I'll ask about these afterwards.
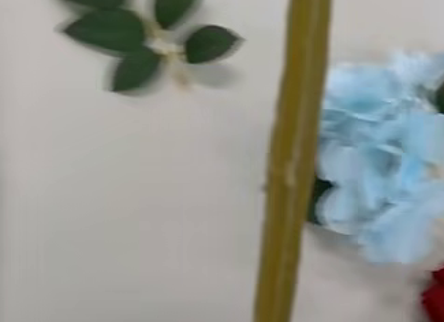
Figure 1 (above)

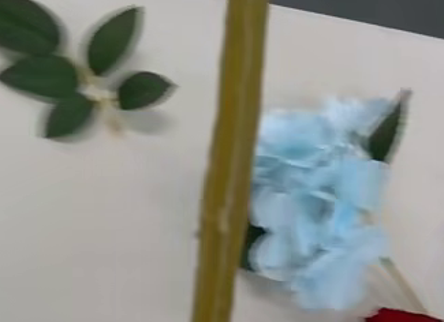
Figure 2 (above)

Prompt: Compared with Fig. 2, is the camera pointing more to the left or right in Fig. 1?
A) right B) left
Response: B

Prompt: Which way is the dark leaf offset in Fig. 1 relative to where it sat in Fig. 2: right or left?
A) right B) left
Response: A

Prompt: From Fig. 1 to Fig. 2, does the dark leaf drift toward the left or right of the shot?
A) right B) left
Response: B

